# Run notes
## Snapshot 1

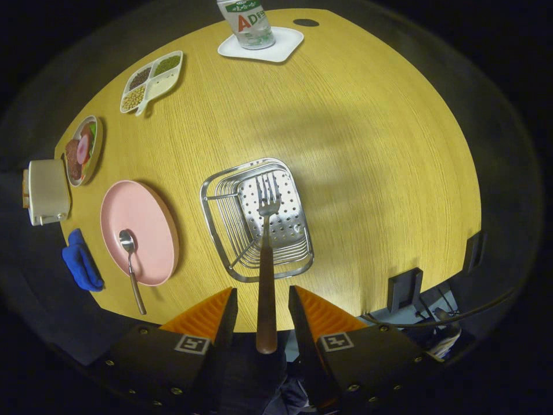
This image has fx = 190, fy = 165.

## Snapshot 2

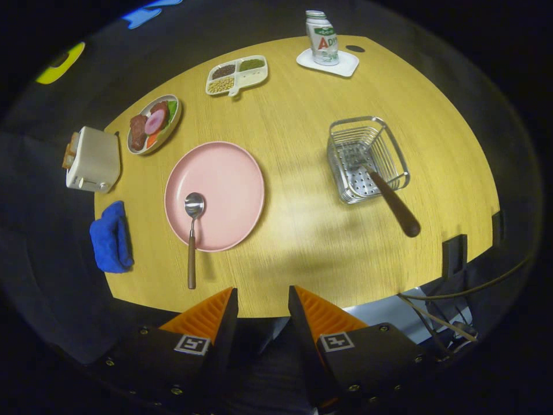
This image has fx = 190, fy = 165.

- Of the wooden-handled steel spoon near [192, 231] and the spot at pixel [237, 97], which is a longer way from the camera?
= spot at pixel [237, 97]
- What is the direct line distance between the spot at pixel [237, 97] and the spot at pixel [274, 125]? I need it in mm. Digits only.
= 131
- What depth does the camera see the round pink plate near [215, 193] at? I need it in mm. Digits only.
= 303
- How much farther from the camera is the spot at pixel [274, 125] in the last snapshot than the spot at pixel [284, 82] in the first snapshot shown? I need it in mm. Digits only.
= 94
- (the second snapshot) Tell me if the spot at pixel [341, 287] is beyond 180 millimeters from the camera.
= yes
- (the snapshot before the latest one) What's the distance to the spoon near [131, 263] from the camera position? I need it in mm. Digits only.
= 257
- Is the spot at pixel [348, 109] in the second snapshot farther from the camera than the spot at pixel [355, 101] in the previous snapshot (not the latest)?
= yes
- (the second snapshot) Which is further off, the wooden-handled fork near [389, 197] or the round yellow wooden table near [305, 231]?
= round yellow wooden table
